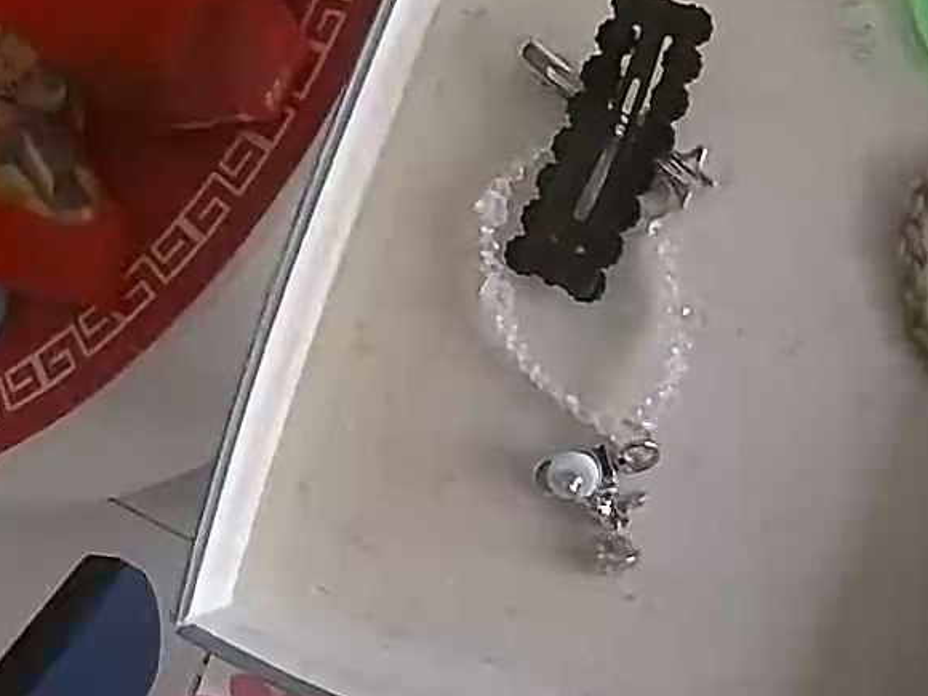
To pick up the black scalloped hair clip at (613, 138), how wide is it across?
Answer:
roughly 0.027 m
Okay, and how long is the black scalloped hair clip at (613, 138)?
Answer:
roughly 0.080 m
Can you tell how far the white-lined tray is from the camera?
Answer:
roughly 0.242 m
